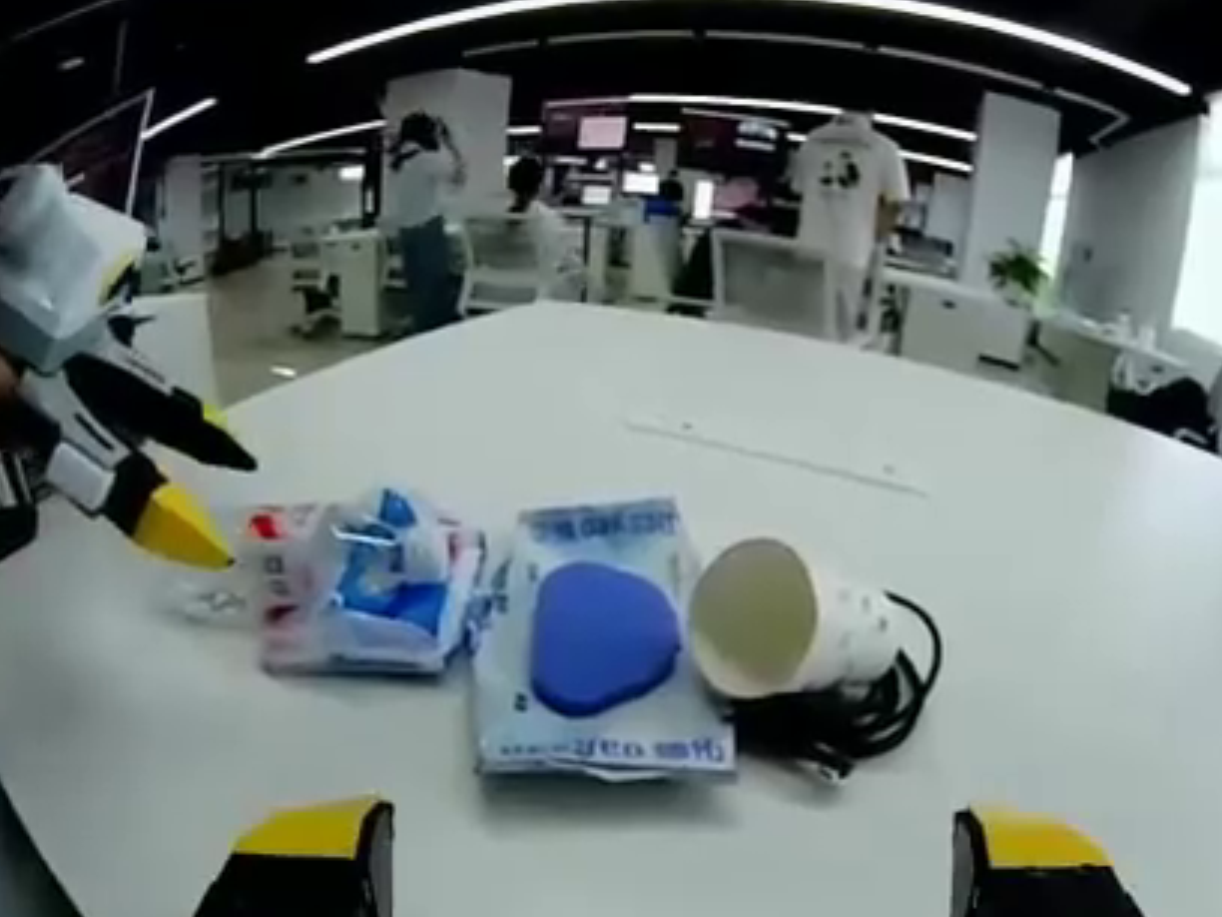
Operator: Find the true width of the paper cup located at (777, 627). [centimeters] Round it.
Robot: 6cm.
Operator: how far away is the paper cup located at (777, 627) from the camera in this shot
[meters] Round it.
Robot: 0.25m.
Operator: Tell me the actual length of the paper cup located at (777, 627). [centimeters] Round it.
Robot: 9cm.
